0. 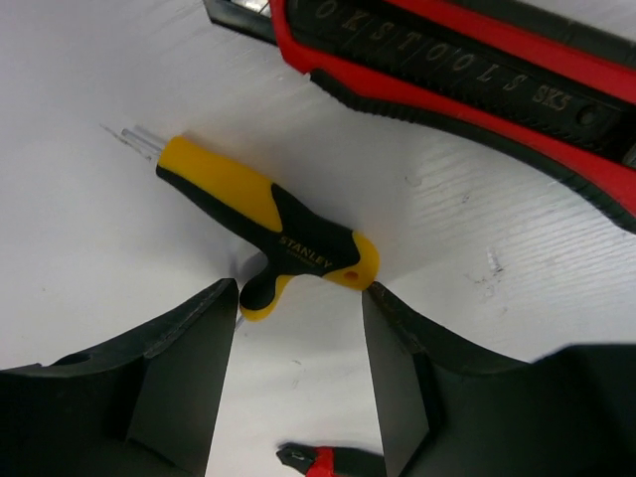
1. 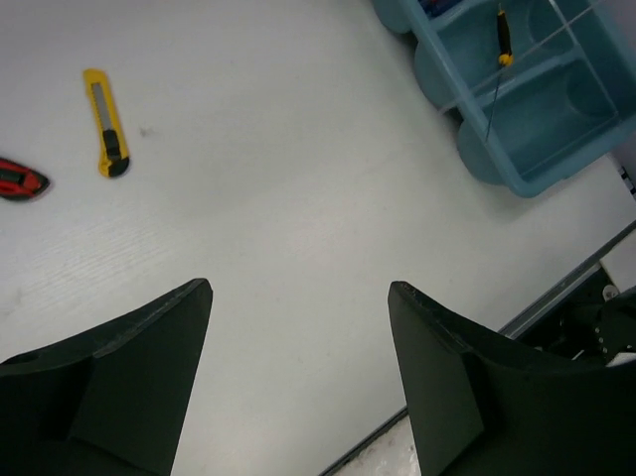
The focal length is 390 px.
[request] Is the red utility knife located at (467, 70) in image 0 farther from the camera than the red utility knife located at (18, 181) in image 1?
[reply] no
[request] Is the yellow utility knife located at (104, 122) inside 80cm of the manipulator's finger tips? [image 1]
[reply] yes
